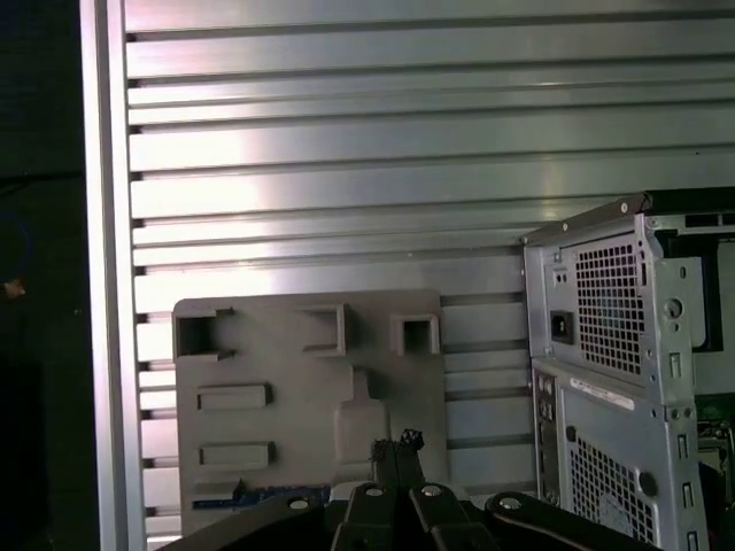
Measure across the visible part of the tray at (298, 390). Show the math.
Actual size ≈ 21.6 cm
Opposite edges: (177, 417), (443, 403)
Size in pixels = √((443 - 177)² + (417 - 403)²) = 266 px
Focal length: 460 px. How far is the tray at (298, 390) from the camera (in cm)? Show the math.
Distance from the camera = focal length · actual size / size in pixels = 460 · 21.6 / 266 = 37.4 cm
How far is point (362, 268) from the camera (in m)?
0.380
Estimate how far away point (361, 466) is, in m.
0.232
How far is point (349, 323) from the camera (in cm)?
37.1
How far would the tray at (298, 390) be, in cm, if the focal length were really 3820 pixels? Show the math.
Distance from the camera = focal length · actual size / size in pixels = 3820 · 21.6 / 266 = 310.2 cm
